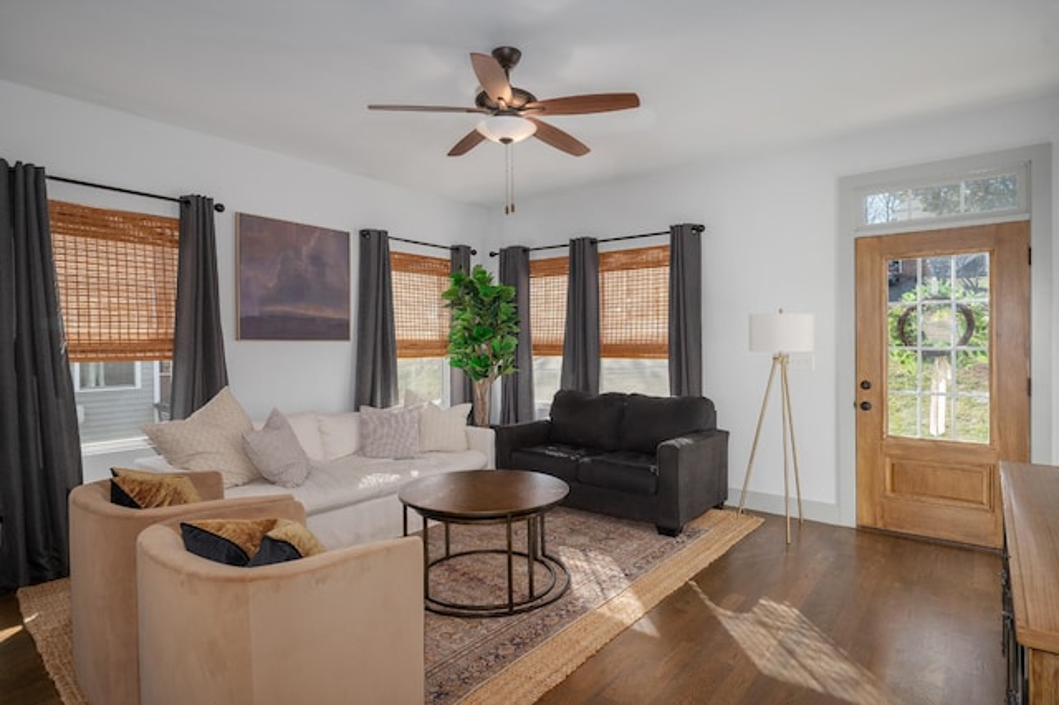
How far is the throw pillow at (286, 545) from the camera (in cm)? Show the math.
Edge pixels: (248, 565), (325, 547)
Real span ≈ 22.1 cm
Span in pixels = √((325 − 248)² + (565 − 547)²) = 79 px
Focal length ≈ 590 px
Distance = focal length × real span ÷ span in pixels = 590 × 22.1 ÷ 79 = 165.1 cm
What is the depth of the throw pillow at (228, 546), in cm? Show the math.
Edge pixels: (179, 524), (275, 524)
Real span ≈ 27.9 cm
Span in pixels = 275 − 179 = 96 px
Distance = focal length × real span ÷ span in pixels = 590 × 27.9 ÷ 96 = 171.5 cm
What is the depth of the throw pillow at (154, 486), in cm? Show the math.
Edge pixels: (109, 486), (199, 495)
Real span ≈ 35.1 cm
Span in pixels = √((199 − 109)² + (495 − 486)²) = 90 px
Distance = focal length × real span ÷ span in pixels = 590 × 35.1 ÷ 90 = 230.1 cm
